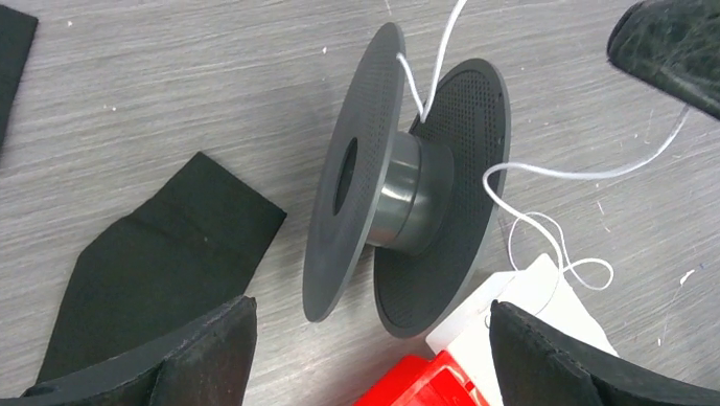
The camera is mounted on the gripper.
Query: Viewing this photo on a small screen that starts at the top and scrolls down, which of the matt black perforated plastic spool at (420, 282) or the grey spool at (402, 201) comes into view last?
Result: The matt black perforated plastic spool
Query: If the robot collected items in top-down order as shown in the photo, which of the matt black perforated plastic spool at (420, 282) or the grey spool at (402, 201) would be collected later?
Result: The matt black perforated plastic spool
